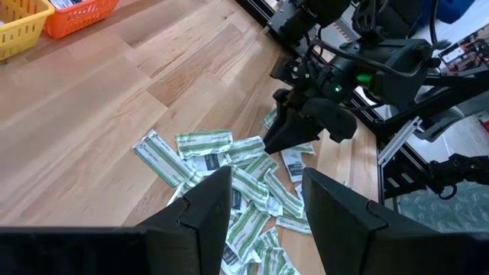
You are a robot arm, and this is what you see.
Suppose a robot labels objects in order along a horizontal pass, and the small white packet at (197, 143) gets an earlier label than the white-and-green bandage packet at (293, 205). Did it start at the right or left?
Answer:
left
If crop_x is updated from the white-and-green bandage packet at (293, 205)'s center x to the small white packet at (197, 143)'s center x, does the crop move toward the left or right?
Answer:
left
